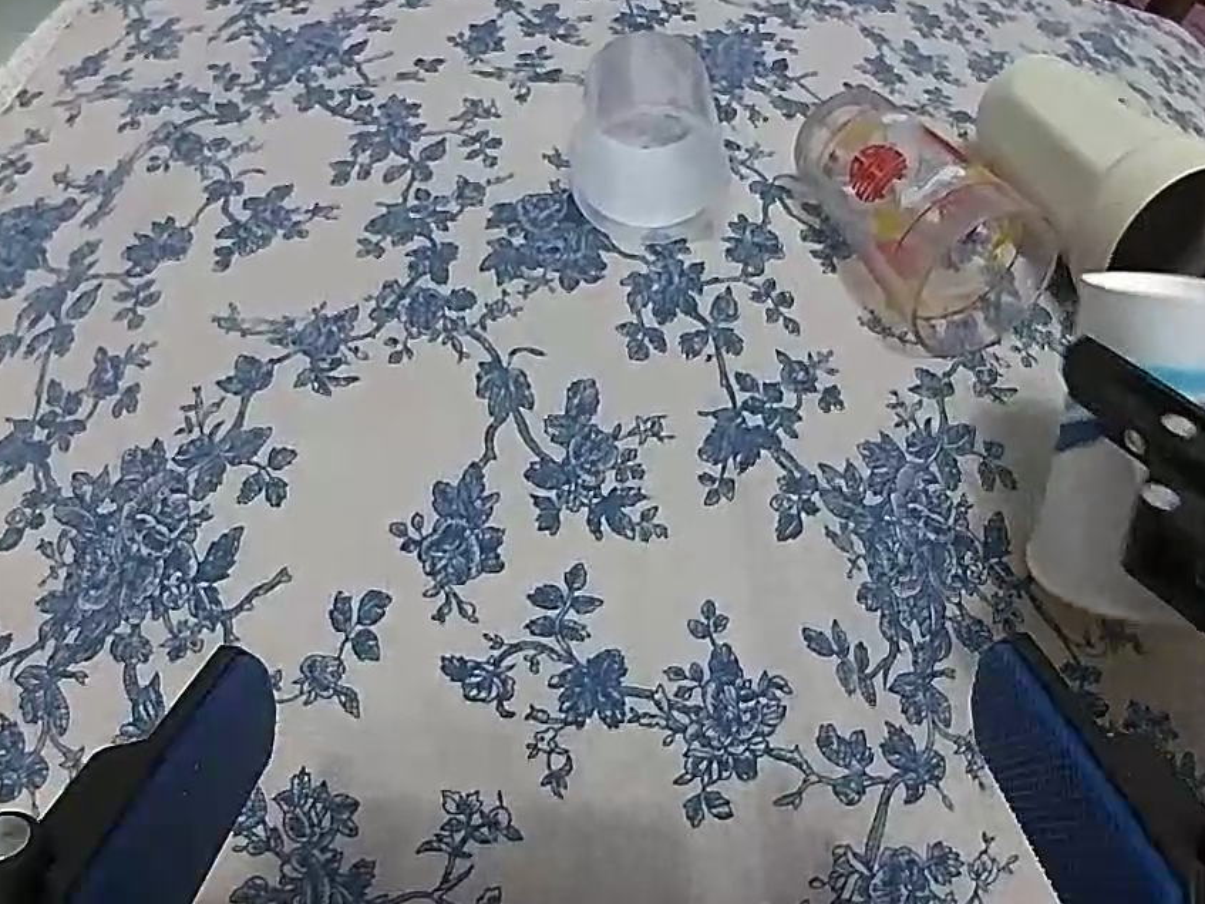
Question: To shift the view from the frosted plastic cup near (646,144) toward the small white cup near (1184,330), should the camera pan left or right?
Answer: Right.

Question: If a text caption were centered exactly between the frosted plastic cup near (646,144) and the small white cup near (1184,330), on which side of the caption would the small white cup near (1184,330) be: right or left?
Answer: Right.

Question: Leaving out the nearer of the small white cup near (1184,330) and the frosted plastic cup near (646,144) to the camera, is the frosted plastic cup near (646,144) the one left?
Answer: Yes.

